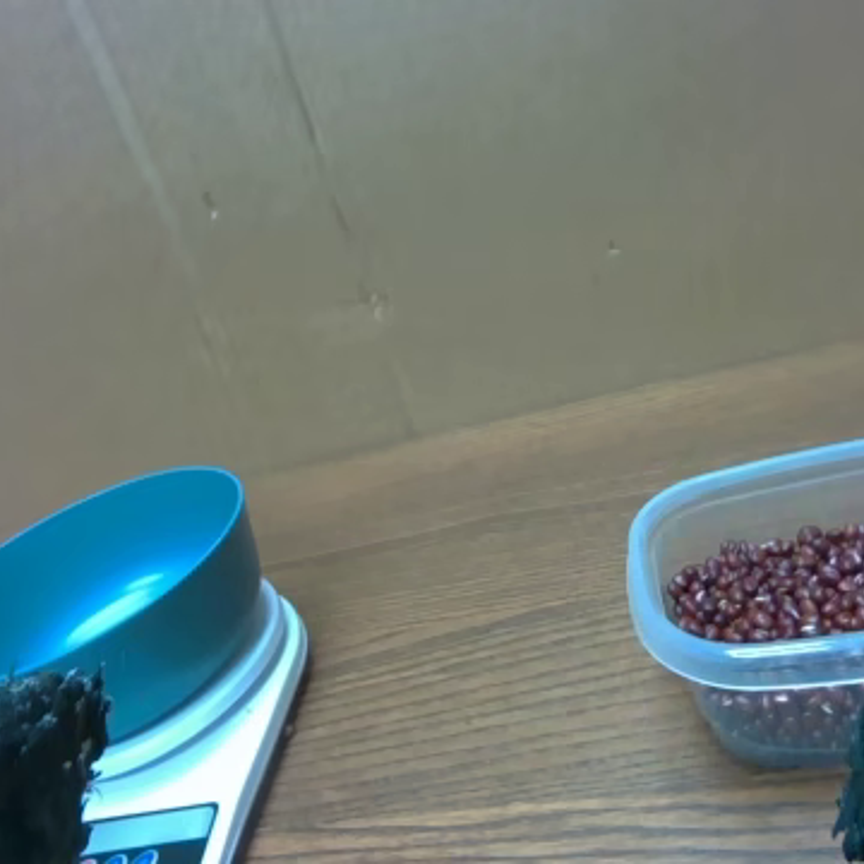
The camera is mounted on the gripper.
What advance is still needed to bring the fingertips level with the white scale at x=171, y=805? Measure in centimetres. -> roughly 15.9 centimetres
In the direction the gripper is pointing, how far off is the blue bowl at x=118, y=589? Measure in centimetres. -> roughly 29.8 centimetres
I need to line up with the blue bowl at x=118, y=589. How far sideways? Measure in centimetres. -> left 21.4 centimetres
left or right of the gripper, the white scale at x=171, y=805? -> left
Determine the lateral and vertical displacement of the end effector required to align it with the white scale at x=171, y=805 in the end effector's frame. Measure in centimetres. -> left 13.3 centimetres; down 21.0 centimetres
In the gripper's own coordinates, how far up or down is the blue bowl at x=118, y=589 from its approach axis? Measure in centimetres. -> down 20.1 centimetres
